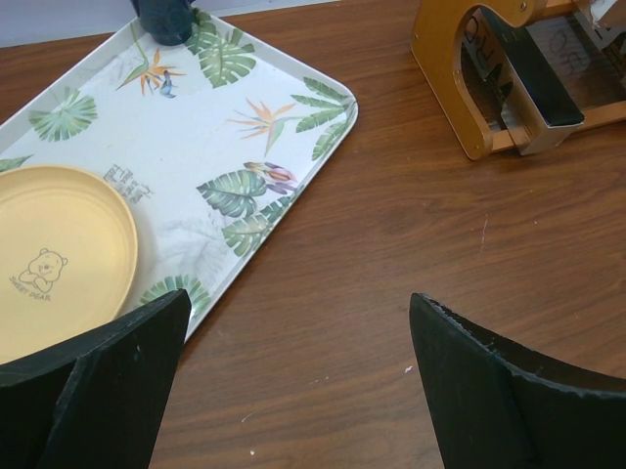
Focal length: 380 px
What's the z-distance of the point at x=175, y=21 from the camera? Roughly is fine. ~0.44 meters.
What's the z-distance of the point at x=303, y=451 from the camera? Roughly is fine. ~0.31 meters.
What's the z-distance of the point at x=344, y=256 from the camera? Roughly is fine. ~0.38 meters.
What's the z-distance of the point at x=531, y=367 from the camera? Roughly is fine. ~0.08 meters.
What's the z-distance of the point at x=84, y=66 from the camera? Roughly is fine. ~0.44 meters.
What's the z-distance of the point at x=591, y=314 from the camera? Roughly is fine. ~0.36 meters.
